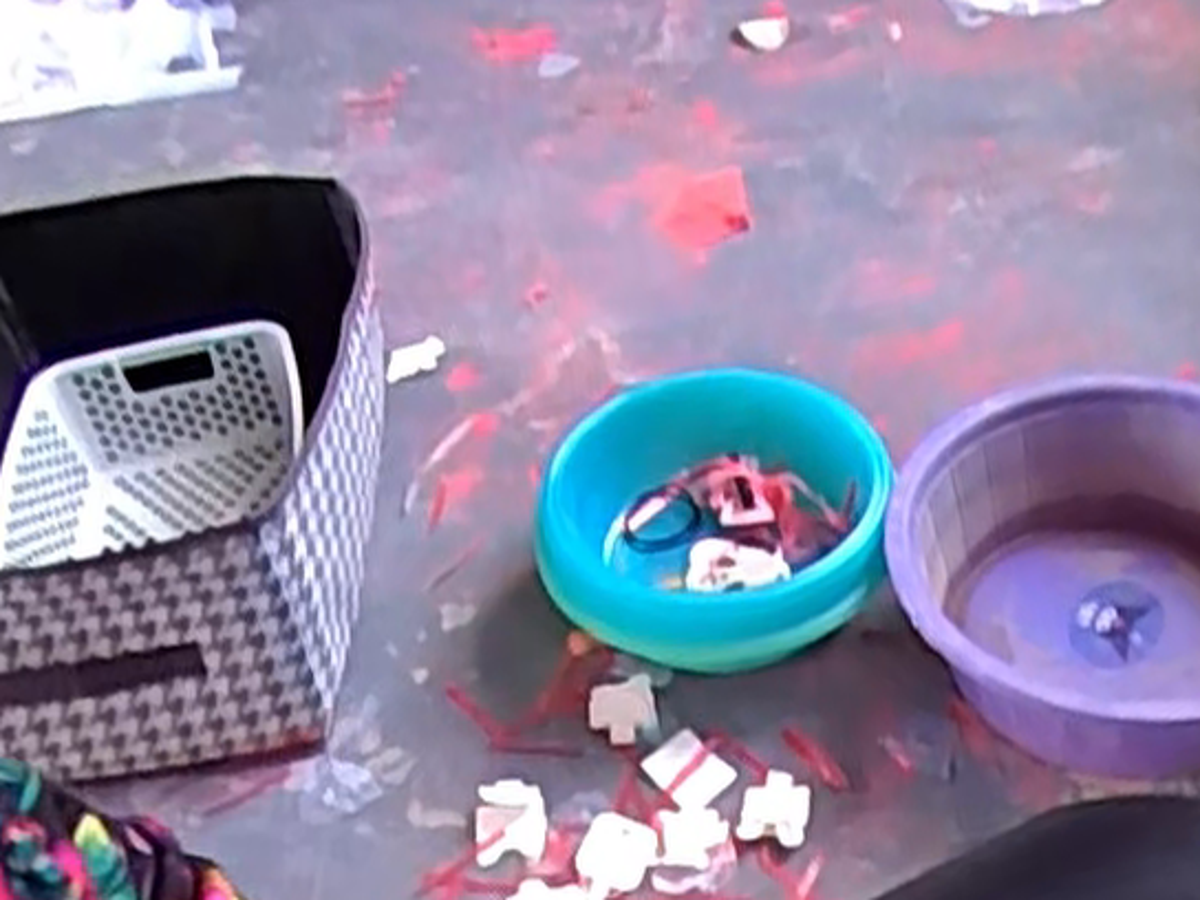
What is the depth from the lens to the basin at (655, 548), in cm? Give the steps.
Edges: (533, 517), (886, 515)
Physical size parallel to the image plane: about 23.4 cm
Size in pixels = sqrt((886 - 533)^2 + (517 - 515)^2) = 353 px
Focal length: about 1560 px
Depth = focal length * physical size / size in pixels = 1560 * 23.4 / 353 = 103.4 cm
